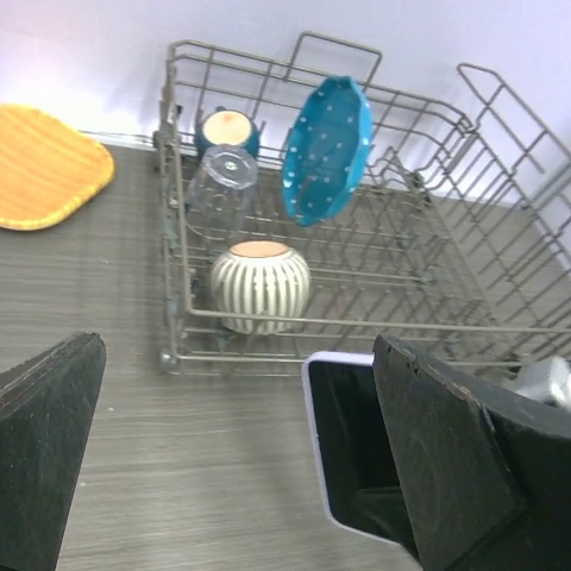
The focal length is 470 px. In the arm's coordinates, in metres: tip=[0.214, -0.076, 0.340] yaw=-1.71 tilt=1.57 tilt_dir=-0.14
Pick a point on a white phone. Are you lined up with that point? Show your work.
White phone: at (362, 496)
Where the gripper would land if lowered straight down: (127, 546)
Gap right in the picture ~ 0.157 m
Gap up in the picture ~ 0.019 m
Picture right, in the arm's axes = (cos(yaw), sin(yaw)) = (cos(-1.71), sin(-1.71)) = (-0.139, -0.990)
Picture up, in the arm's axes = (-sin(yaw), cos(yaw)) = (0.990, -0.139)
Move = gap right * picture right + gap up * picture up = 0.157 * (-0.139, -0.990) + 0.019 * (0.990, -0.139) = (-0.003, -0.158) m
New position = tip + move = (0.214, -0.076) + (-0.003, -0.158) = (0.211, -0.234) m
Length of the move = sqrt((-0.003)**2 + (-0.158)**2) = 0.158 m
Lined up (within 0.02 m)? 0.158 >= 0.02, so no
